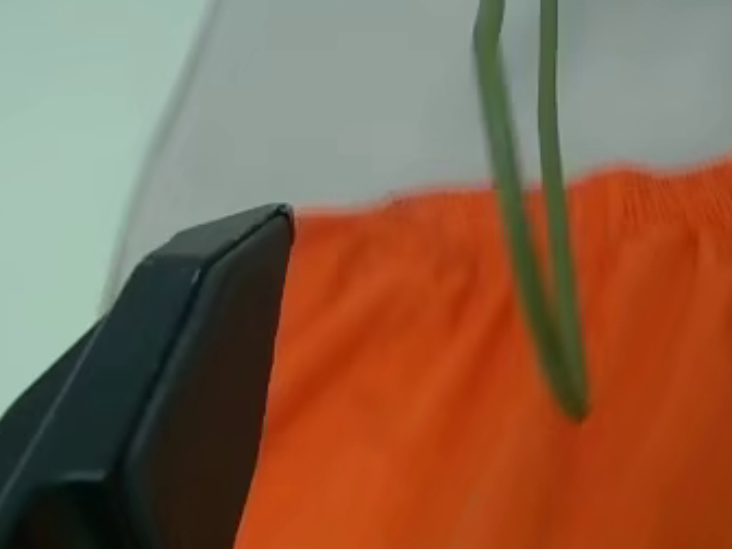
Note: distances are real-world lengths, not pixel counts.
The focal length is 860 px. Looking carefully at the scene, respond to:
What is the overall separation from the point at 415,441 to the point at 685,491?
0.278 feet

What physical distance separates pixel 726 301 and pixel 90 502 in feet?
0.792

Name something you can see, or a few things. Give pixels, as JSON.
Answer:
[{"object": "wire", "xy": [521, 234]}]

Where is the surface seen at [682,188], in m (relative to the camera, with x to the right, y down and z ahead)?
(0.112, -0.030, 0.294)

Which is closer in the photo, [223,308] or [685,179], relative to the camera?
[223,308]

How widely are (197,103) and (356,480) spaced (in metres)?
0.259

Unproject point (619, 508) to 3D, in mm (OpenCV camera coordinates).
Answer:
(74, 68, 251)

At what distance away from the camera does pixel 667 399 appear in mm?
260

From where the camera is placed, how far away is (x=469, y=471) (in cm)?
27.2

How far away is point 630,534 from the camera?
246mm

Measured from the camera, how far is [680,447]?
0.252 m

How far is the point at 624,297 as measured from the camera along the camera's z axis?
280mm

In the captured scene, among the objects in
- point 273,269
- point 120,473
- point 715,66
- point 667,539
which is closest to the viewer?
point 120,473

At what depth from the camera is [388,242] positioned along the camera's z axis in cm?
31.7

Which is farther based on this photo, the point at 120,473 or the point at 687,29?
the point at 687,29

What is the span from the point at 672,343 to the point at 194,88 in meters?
0.306

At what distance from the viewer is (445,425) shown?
0.282 metres

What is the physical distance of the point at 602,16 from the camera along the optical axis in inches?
15.36
